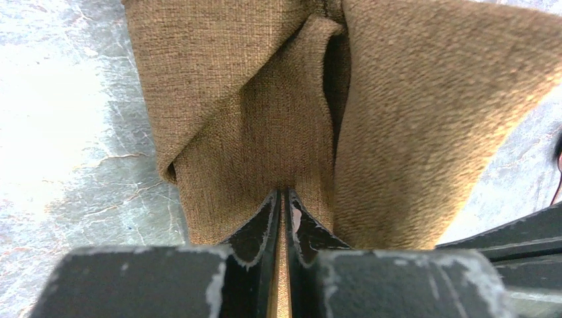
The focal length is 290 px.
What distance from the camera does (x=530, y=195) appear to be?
317mm

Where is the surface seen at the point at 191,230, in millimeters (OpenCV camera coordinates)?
(-44, 33, 133)

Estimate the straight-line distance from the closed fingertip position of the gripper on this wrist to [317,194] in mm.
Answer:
19

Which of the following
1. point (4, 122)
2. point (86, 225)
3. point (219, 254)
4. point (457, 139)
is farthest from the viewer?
point (86, 225)

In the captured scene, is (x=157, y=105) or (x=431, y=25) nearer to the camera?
(x=431, y=25)

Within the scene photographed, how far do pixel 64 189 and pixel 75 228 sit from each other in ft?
0.057

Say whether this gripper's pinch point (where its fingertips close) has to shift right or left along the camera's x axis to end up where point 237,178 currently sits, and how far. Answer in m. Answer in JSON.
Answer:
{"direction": "left", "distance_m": 0.021}

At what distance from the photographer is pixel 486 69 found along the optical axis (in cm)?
6.5

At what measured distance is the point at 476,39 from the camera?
6.7cm

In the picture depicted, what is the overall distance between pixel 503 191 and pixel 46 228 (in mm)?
356

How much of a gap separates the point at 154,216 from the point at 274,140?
6.5 cm

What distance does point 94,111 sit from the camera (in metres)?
0.107

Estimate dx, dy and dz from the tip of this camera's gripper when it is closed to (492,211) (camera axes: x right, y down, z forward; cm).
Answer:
(21.0, 3.4, 13.6)

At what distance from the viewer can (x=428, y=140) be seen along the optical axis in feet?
0.246

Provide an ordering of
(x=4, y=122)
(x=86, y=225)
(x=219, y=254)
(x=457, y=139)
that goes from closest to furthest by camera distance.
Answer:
(x=219, y=254) < (x=457, y=139) < (x=4, y=122) < (x=86, y=225)

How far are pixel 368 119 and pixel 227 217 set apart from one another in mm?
85

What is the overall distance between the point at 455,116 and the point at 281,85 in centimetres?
7.6

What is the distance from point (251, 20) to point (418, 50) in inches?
2.40

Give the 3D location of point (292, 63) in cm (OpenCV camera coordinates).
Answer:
(0.3, -4.1, 12.2)

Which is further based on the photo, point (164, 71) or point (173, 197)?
point (173, 197)

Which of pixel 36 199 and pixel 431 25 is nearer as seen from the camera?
pixel 431 25

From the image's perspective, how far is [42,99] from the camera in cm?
9.9

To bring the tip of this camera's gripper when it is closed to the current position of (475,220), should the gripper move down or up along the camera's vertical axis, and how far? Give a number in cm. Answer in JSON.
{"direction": "down", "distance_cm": 4.0}

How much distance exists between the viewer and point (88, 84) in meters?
0.103

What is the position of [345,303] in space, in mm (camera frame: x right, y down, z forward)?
(6, 15, 30)

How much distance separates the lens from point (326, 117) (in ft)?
0.406

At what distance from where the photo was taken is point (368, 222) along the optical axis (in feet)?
0.308
